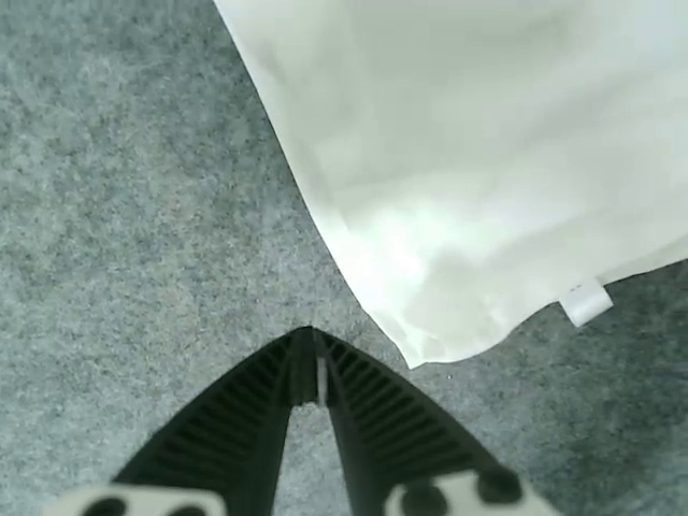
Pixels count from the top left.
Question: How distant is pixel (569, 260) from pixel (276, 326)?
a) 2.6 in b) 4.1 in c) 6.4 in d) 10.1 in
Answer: b

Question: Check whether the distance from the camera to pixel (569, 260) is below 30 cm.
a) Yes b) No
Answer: a

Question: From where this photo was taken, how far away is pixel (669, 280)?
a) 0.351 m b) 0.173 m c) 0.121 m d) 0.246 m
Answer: b

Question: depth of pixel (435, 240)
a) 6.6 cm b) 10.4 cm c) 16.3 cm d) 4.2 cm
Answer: c

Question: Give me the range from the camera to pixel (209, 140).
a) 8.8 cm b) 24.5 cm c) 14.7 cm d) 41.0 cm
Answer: c

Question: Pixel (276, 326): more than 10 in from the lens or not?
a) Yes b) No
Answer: b

